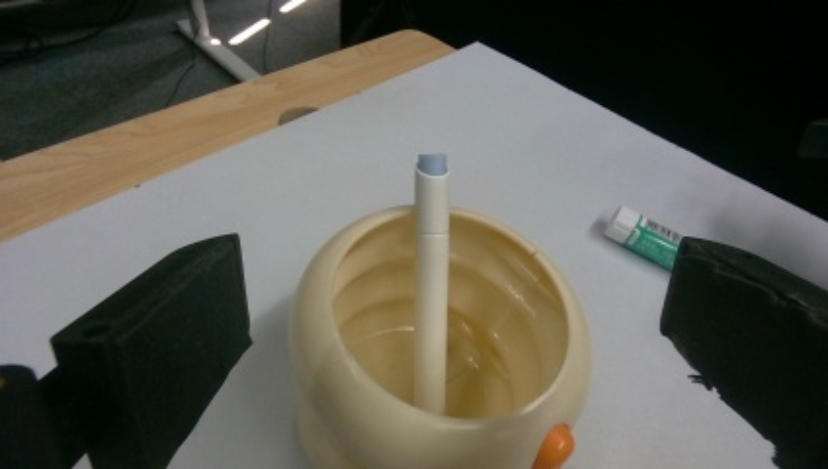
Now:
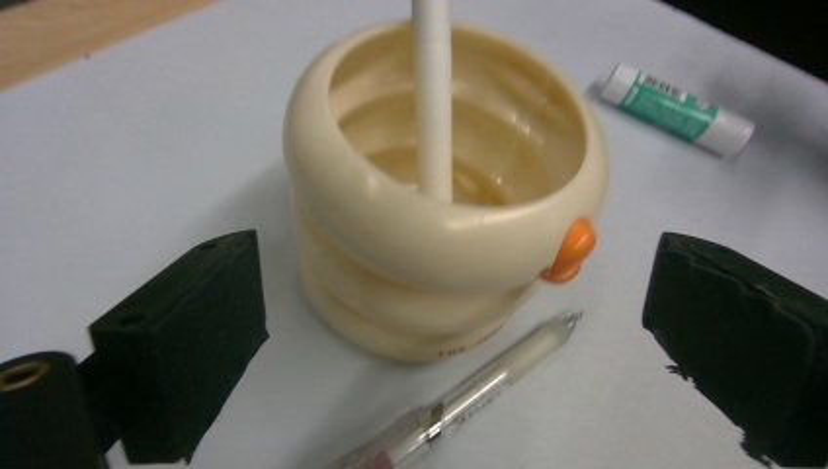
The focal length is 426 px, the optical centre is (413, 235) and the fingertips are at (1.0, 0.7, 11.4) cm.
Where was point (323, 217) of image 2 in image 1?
[317, 403]
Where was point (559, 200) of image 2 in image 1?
[540, 404]
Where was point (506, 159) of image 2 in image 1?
[502, 318]
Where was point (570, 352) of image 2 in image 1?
out of view
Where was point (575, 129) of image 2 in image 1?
[560, 318]
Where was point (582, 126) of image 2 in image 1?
[565, 314]
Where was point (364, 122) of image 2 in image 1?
[369, 278]
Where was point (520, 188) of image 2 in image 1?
[515, 347]
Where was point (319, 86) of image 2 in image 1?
[329, 270]
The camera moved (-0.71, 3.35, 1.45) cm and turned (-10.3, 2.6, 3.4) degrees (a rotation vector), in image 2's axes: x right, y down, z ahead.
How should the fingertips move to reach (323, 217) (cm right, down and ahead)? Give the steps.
In image 1: (317, 403)
Lens distortion: small
Corrected for the turn = (317, 403) rotated by (10.3, -2.6, -3.4) degrees = (310, 326)
Shift in y = 326 − 217 = 109 px
Pixels from centre = 326 − 235 = 91 px
Depth = (focal length × move down − pixels from centre × move ahead) ÷ shift = (426 × 3.35 − 91 × 1.45) ÷ 109 = (1427.1 − 131.95) ÷ 109 = 1295.15 ÷ 109 = 11.9 cm
Right of the camera = (x − centre x) × depth ÷ focal length = (323 − 413) × 11.9 ÷ 426 = -2.5 cm
Down from the camera = (y − centre y) × depth ÷ focal length = (217 − 235) × 11.9 ÷ 426 = -0.5 cm
Offset = (right, down, depth) − fingertips = (-2.5, -0.5, 11.9) − (1.0, 0.7, 11.4) = (-3.5, -1.2, 0.5) cm
Between the fingers? maybe
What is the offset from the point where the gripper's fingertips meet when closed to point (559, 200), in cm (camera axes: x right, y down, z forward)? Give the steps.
In image 1: (540, 404)
Lens distortion: small
Corrected for the turn = (540, 404) rotated by (10.3, -2.6, -3.4) degrees = (520, 312)
Shift in y = 312 − 200 = 112 px
Pixels from centre = 312 − 235 = 77 px
Depth = (focal length × move down − pixels from centre × move ahead) ÷ shift = (426 × 3.35 − 77 × 1.45) ÷ 112 = (1427.1 − 111.65) ÷ 112 = 1315.45 ÷ 112 = 11.7 cm
Right of the camera = (x − centre x) × depth ÷ focal length = (559 − 413) × 11.7 ÷ 426 = 4.0 cm
Down from the camera = (y − centre y) × depth ÷ focal length = (200 − 235) × 11.7 ÷ 426 = -1.0 cm
Offset = (right, down, depth) − fingertips = (4.0, -1.0, 11.7) − (1.0, 0.7, 11.4) = (3.0, -1.7, 0.3) cm
Between the fingers? maybe
